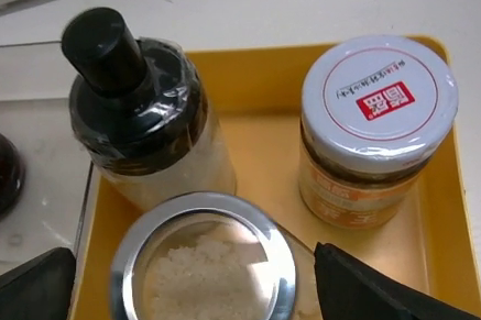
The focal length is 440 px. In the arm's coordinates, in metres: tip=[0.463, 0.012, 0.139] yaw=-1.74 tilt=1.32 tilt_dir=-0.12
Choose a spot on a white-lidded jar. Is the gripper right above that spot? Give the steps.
White-lidded jar: at (379, 94)
Where the gripper would land: (198, 261)
Error right in the image ~ 0.073 m
Error up in the image ~ 0.065 m
Image right, in the arm's axes = (cos(yaw), sin(yaw)) = (cos(-1.74), sin(-1.74)) = (-0.168, -0.986)
Image up, in the arm's axes = (-sin(yaw), cos(yaw)) = (0.986, -0.168)
Move = error right * image right + error up * image up = 0.073 * (-0.168, -0.986) + 0.065 * (0.986, -0.168) = (0.052, -0.083) m
Target = tip + move = (0.463, 0.012) + (0.052, -0.083) = (0.515, -0.071) m
Length of the move = sqrt(0.052**2 + (-0.083)**2) = 0.098 m
Lined up (within 0.02 m)? 0.098 >= 0.02, so no
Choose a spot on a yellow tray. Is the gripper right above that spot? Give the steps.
Yellow tray: at (423, 250)
Where the gripper would land: (198, 261)
Error right in the image ~ 0.105 m
Error up in the image ~ 0.030 m
Image right, in the arm's axes = (cos(yaw), sin(yaw)) = (cos(-1.74), sin(-1.74)) = (-0.168, -0.986)
Image up, in the arm's axes = (-sin(yaw), cos(yaw)) = (0.986, -0.168)
Move = error right * image right + error up * image up = 0.105 * (-0.168, -0.986) + 0.030 * (0.986, -0.168) = (0.012, -0.109) m
Target = tip + move = (0.463, 0.012) + (0.012, -0.109) = (0.475, -0.097) m
Length of the move = sqrt(0.012**2 + (-0.109)**2) = 0.110 m
Lined up (within 0.02 m)? 0.110 >= 0.02, so no
